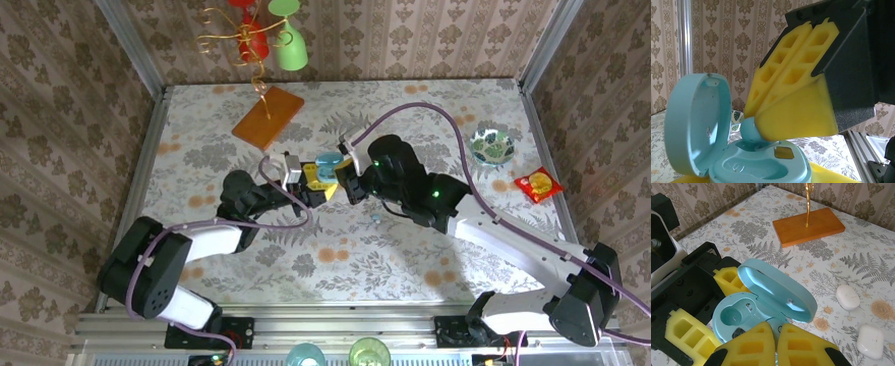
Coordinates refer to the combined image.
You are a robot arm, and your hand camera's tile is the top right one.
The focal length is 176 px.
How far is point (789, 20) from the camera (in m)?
0.135
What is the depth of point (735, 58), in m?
0.734
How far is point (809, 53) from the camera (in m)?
0.085
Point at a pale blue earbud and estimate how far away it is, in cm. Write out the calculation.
Position in the image: (751, 130)
Edge pixels: (743, 120), (755, 142)
Size in the image = sqrt((755 - 743)^2 + (142 - 120)^2) = 25 px
Physical size ≈ 1.3 cm
Depth = focal length * physical size / size in the image = 176 * 1.3 / 25 = 9.2 cm
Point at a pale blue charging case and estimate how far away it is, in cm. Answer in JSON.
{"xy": [762, 180], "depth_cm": 5.6}
